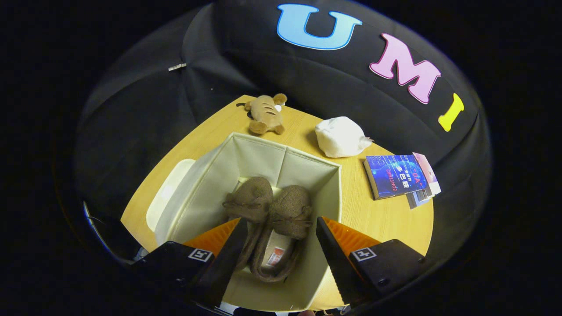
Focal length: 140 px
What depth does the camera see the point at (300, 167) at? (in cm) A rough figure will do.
Depth: 25 cm.
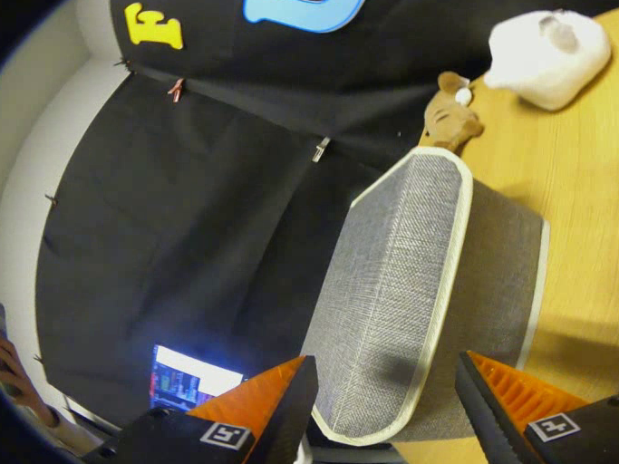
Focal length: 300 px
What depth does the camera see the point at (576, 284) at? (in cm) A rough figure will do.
Depth: 19 cm.
